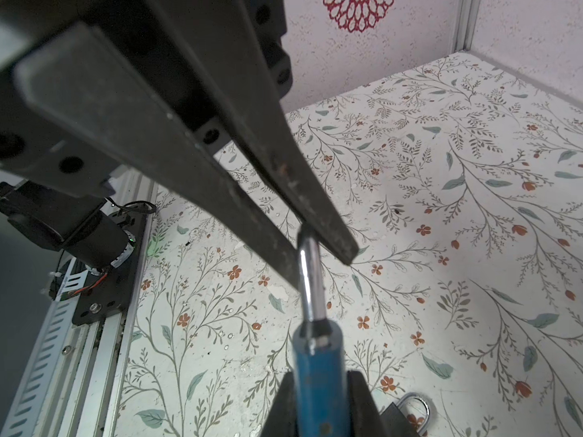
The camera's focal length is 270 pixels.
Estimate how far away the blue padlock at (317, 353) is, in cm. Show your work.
Real span: about 1.3 cm
Edge pixels: (293, 356), (343, 351)
Span in the image = sqrt((343 - 293)^2 + (356 - 351)^2) = 50 px
Depth = focal length * real span / span in the image = 270 * 1.3 / 50 = 7.0 cm
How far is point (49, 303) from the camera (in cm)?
38.1
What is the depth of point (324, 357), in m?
0.07
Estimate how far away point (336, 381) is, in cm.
6.6
